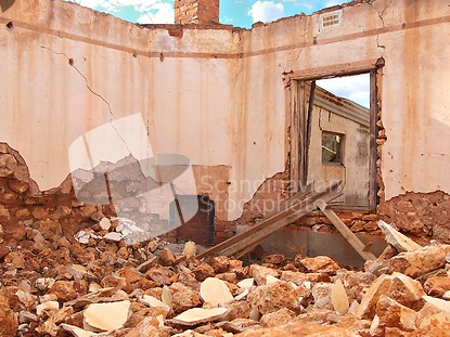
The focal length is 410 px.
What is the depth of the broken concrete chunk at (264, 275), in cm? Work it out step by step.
Opposite edges: (249, 271), (278, 279)
Physical size ≈ 30.7 cm
Size in the image = sqrt((278 - 249)^2 + (279 - 271)^2) = 30 px
Depth = focal length * physical size / size in the image = 410 * 30.7 / 30 = 419.6 cm
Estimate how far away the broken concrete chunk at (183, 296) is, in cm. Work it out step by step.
Opposite edges: (175, 282), (186, 310)
Physical size ≈ 25.2 cm
Size in the image = sqrt((186 - 175)^2 + (310 - 282)^2) = 30 px
Depth = focal length * physical size / size in the image = 410 * 25.2 / 30 = 344.4 cm
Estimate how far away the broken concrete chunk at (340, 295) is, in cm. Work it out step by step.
Opposite edges: (334, 281), (346, 313)
Physical size ≈ 24.4 cm
Size in the image = sqrt((346 - 334)^2 + (313 - 281)^2) = 34 px
Depth = focal length * physical size / size in the image = 410 * 24.4 / 34 = 294.2 cm
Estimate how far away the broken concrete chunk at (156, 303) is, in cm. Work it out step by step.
Opposite edges: (141, 296), (167, 310)
Physical size ≈ 25.5 cm
Size in the image = sqrt((167 - 141)^2 + (310 - 296)^2) = 30 px
Depth = focal length * physical size / size in the image = 410 * 25.5 / 30 = 348.5 cm
